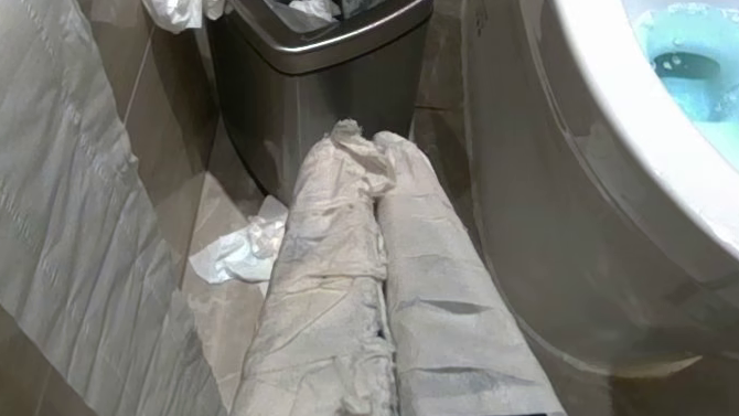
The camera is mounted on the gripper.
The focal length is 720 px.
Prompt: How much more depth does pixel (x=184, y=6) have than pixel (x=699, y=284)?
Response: roughly 20.0 cm

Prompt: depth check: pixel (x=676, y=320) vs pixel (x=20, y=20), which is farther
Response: pixel (x=676, y=320)

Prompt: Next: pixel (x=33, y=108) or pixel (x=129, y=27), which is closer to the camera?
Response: pixel (x=33, y=108)

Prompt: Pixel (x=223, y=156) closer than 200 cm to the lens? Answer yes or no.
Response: yes

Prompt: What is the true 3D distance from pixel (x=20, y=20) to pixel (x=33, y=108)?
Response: roughly 3.1 cm

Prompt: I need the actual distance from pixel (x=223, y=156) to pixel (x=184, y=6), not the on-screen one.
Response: roughly 31.8 cm

